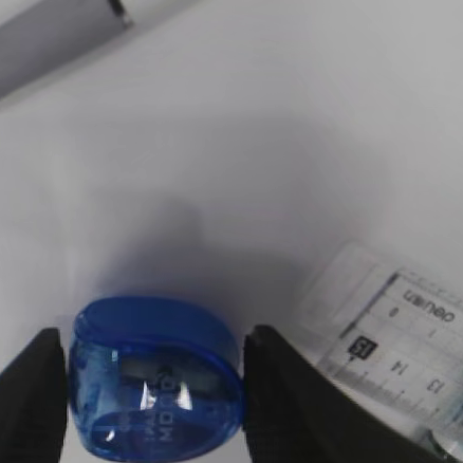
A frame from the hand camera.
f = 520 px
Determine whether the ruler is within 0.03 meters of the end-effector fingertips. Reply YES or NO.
NO
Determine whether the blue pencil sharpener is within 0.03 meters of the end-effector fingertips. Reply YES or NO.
YES
